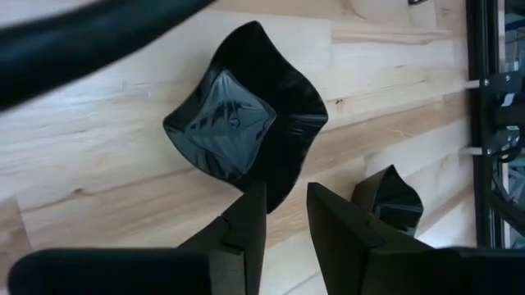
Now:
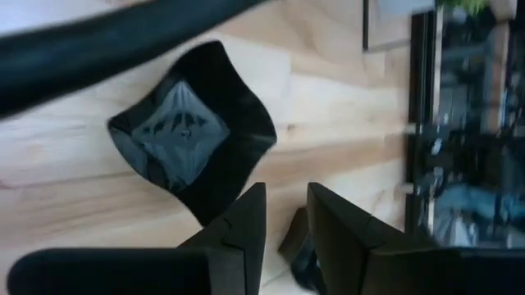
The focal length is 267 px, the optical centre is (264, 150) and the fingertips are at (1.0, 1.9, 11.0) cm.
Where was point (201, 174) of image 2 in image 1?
[255, 162]
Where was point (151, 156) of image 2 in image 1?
[206, 150]
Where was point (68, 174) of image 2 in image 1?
[135, 177]
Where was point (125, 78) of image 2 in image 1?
[172, 77]
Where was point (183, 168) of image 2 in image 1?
[236, 157]
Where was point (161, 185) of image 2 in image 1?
[218, 177]
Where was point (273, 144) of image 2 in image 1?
[324, 122]
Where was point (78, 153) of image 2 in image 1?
[140, 156]
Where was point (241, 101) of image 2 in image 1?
[285, 81]
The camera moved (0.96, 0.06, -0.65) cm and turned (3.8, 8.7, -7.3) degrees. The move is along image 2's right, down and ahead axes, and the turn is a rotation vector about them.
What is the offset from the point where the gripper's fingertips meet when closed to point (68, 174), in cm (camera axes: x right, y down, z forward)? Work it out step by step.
Same point in image 1: (135, 177)
Lens distortion: small
With the camera's turn undone = (135, 177) rotated by (-3.8, -8.7, 7.3) degrees = (76, 177)
Disparity in x = 76 − 68 = 8 px, too small to triangulate
Estimated depth ≈ 14.3 cm
Right of the camera = (x − centre x) × depth / focal length = (68 − 264) × 14.3 / 267 = -10.5 cm
Down from the camera = (y − centre y) × depth / focal length = (174 − 150) × 14.3 / 267 = 1.3 cm
From the fingertips = (right, down, depth) − fingertips = (-10.5, 1.3, 14.3) − (1.0, 1.9, 11.0) = (-11.5, -0.6, 3.3) cm
Between the fingers? no
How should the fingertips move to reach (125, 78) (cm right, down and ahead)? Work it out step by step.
Same point in image 1: (172, 77)
Lens distortion: small
With the camera's turn undone = (172, 77) rotated by (-3.8, -8.7, 7.3) degrees = (136, 78)
Disparity in x = 136 − 125 = 11 px
Pixels from centre = 136 − 264 = -128 px
Depth = (focal length × move right − pixels from centre × move ahead) / disparity = (267 × 0.96 − (-128) × (-0.65)) / 11 = (256.32 − 83.2) / 11 = 173.12 / 11 = 15.7 cm
Right of the camera = (x − centre x) × depth / focal length = (125 − 264) × 15.7 / 267 = -8.2 cm
Down from the camera = (y − centre y) × depth / focal length = (78 − 150) × 15.7 / 267 = -4.2 cm
From the fingertips = (right, down, depth) − fingertips = (-8.2, -4.2, 15.7) − (1.0, 1.9, 11.0) = (-9.2, -6.1, 4.7) cm
Between the fingers? no
